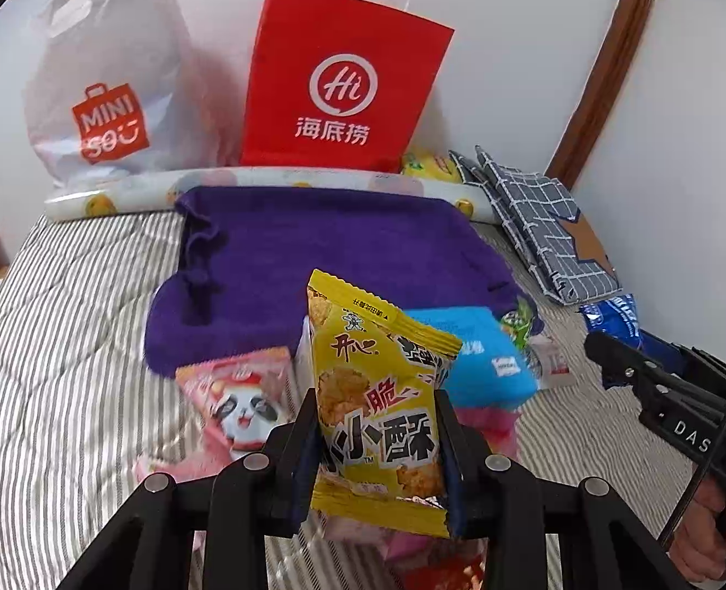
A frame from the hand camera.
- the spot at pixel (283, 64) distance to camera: 32 cm.
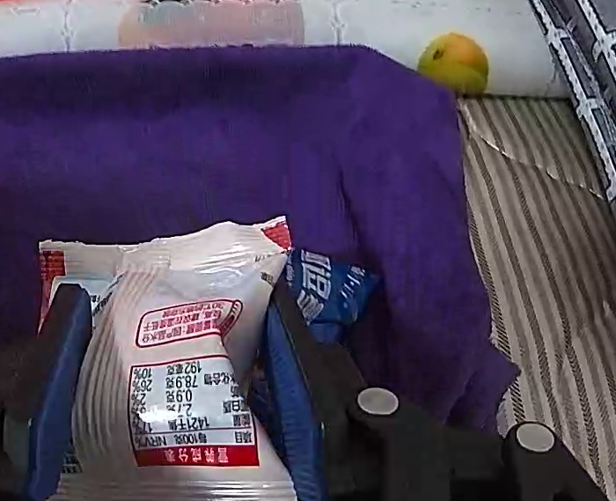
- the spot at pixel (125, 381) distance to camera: 10 cm.
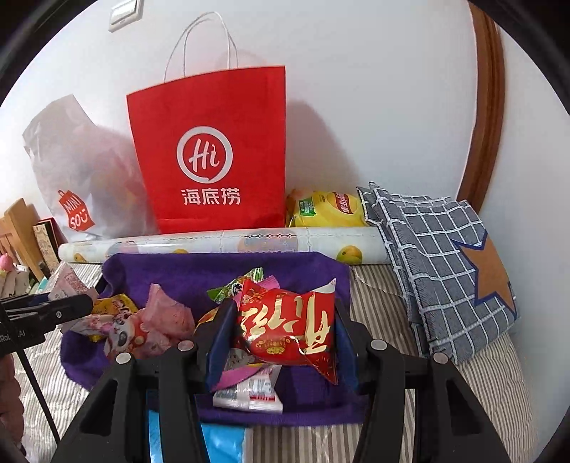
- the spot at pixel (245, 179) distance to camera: 29 cm.
